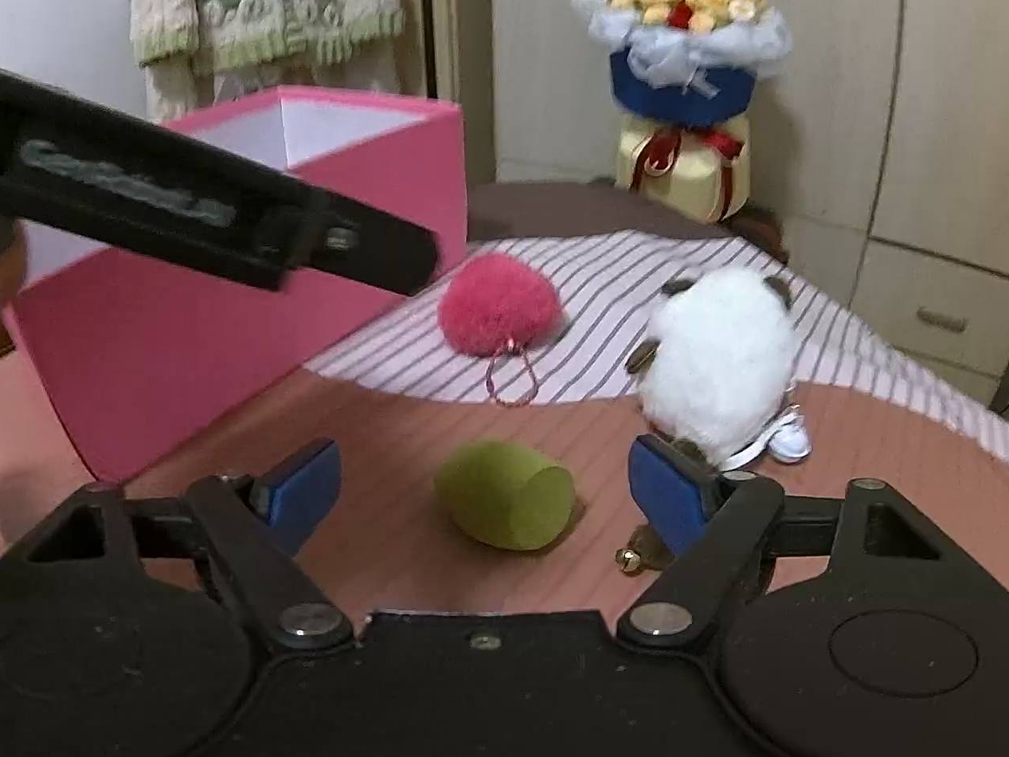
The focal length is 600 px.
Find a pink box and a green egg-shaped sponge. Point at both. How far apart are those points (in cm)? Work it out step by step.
Pink box: pixel (141, 349), depth ≈ 23.1 cm
Green egg-shaped sponge: pixel (504, 493), depth ≈ 20.0 cm
Difference in the image plane ≈ 16.5 cm
Depth difference = 23.1 - 20.0 = 3.1 cm
Total distance = √(difference in the image plane² + depth difference²) = √(16.5² + 3.1²) = 16.8 cm
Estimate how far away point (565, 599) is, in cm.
19.4
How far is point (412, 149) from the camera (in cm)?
33.7
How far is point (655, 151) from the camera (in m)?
0.745
